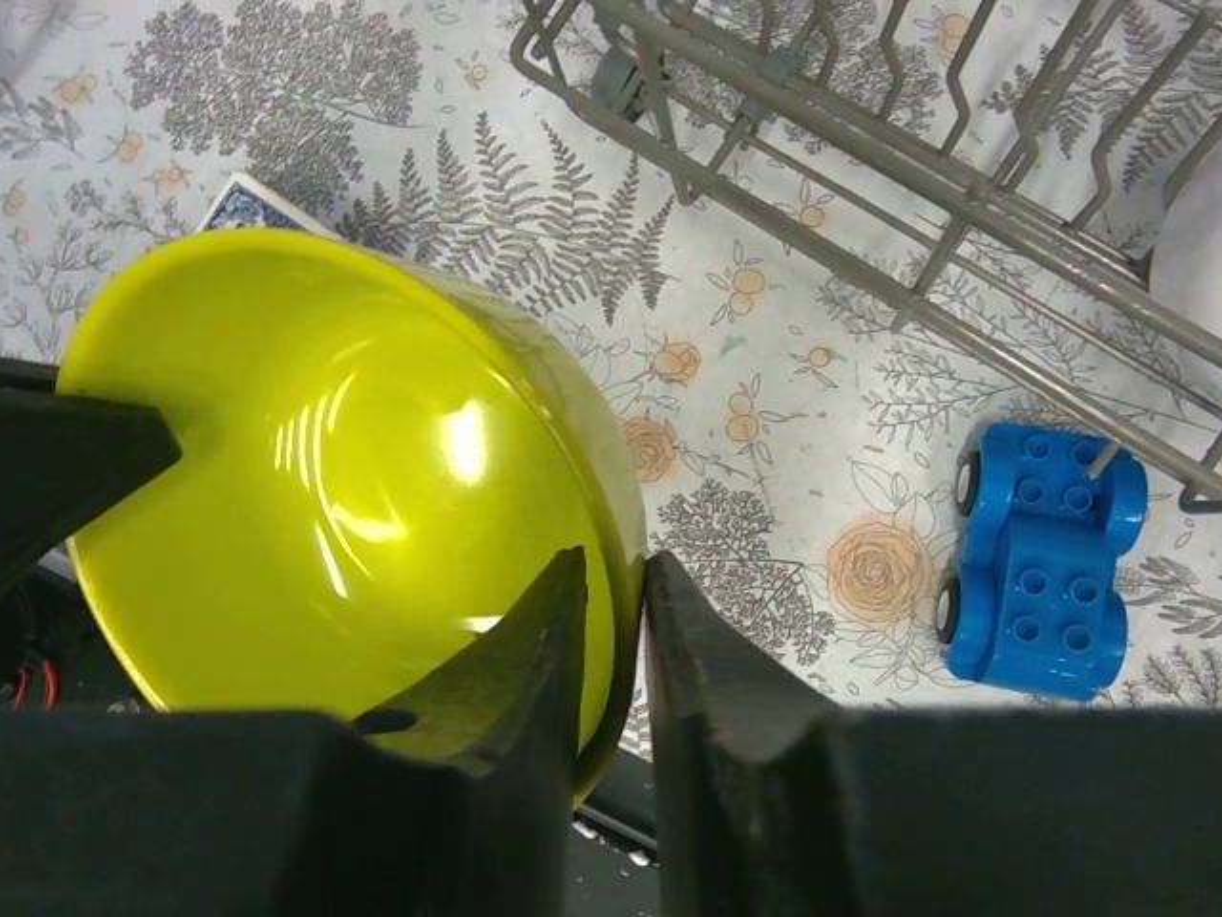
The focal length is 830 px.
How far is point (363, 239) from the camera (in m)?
0.373
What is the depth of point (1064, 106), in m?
0.323
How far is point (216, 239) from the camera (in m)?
0.119
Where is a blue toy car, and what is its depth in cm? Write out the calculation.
Pixel: (1033, 553)
Opposite edges: (1026, 690), (1069, 432)
Apparent size = sqrt((1069 - 1026)**2 + (690 - 432)**2) = 262 px
Real size ~ 9.3 cm
Depth = focal length * real size / apparent size = 830 * 9.3 / 262 = 29.5 cm
